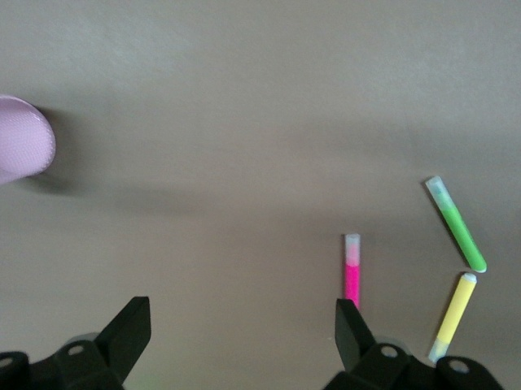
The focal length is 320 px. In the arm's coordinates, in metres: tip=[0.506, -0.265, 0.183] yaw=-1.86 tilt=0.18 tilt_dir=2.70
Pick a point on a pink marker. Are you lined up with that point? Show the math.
Pink marker: pixel (352, 276)
Spot straight below the gripper: (257, 208)
Offset right in the image ≈ 0.108 m
Offset up in the image ≈ -0.085 m
Image right, in the arm's axes = (cos(yaw), sin(yaw)) = (cos(-1.86), sin(-1.86)) = (-0.285, -0.958)
Image up, in the arm's axes = (-sin(yaw), cos(yaw)) = (0.958, -0.285)
Move = offset right · image right + offset up · image up = 0.108 · (-0.285, -0.958) + (-0.085) · (0.958, -0.285) = (-0.112, -0.079) m
Goal = tip + move = (0.506, -0.265) + (-0.112, -0.079) = (0.394, -0.344) m
Length of the move = √((-0.112)² + (-0.079)²) = 0.137 m
Lined up (within 0.02 m)? 0.137 ≥ 0.02, so no
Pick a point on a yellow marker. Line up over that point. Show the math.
Yellow marker: pixel (467, 282)
Spot straight below the gripper: (257, 208)
Offset right in the image ≈ 0.246 m
Offset up in the image ≈ -0.096 m
Image right, in the arm's axes = (cos(yaw), sin(yaw)) = (cos(-1.86), sin(-1.86)) = (-0.285, -0.958)
Image up, in the arm's axes = (-sin(yaw), cos(yaw)) = (0.958, -0.285)
Move = offset right · image right + offset up · image up = 0.246 · (-0.285, -0.958) + (-0.096) · (0.958, -0.285) = (-0.162, -0.208) m
Goal = tip + move = (0.506, -0.265) + (-0.162, -0.208) = (0.344, -0.473) m
Length of the move = √((-0.162)² + (-0.208)²) = 0.264 m
Already lined up (within 0.02 m)? 0.264 ≥ 0.02, so no
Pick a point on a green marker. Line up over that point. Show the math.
Green marker: pixel (435, 184)
Spot straight below the gripper: (257, 208)
Offset right in the image ≈ 0.188 m
Offset up in the image ≈ 0.026 m
Image right, in the arm's axes = (cos(yaw), sin(yaw)) = (cos(-1.86), sin(-1.86)) = (-0.285, -0.958)
Image up, in the arm's axes = (-sin(yaw), cos(yaw)) = (0.958, -0.285)
Move = offset right · image right + offset up · image up = 0.188 · (-0.285, -0.958) + 0.026 · (0.958, -0.285) = (-0.029, -0.188) m
Goal = tip + move = (0.506, -0.265) + (-0.029, -0.188) = (0.477, -0.453) m
Length of the move = √((-0.029)² + (-0.188)²) = 0.190 m
Already lined up (within 0.02 m)? 0.190 ≥ 0.02, so no
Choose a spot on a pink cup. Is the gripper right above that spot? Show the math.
Pink cup: pixel (28, 144)
Spot straight below the gripper: (257, 208)
Offset right in the image ≈ -0.228 m
Offset up in the image ≈ 0.077 m
Image right, in the arm's axes = (cos(yaw), sin(yaw)) = (cos(-1.86), sin(-1.86)) = (-0.285, -0.958)
Image up, in the arm's axes = (-sin(yaw), cos(yaw)) = (0.958, -0.285)
Move = offset right · image right + offset up · image up = -0.228 · (-0.285, -0.958) + 0.077 · (0.958, -0.285) = (0.139, 0.196) m
Goal = tip + move = (0.506, -0.265) + (0.139, 0.196) = (0.645, -0.069) m
Length of the move = √(0.139² + 0.196²) = 0.240 m
Lined up (within 0.02 m)? 0.240 ≥ 0.02, so no
